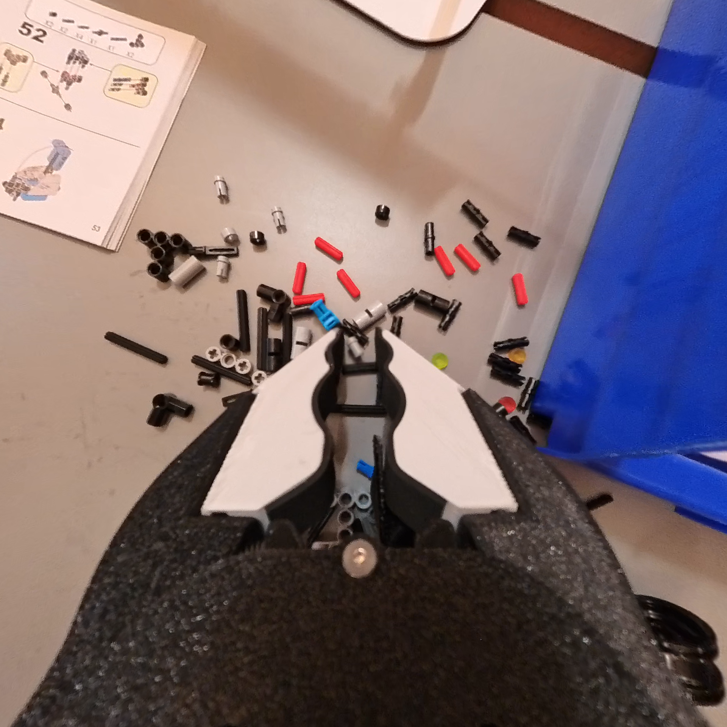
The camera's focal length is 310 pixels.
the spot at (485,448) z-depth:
8 cm
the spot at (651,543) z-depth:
15 cm
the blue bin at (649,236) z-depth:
11 cm
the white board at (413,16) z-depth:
17 cm
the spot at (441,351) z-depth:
16 cm
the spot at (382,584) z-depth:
5 cm
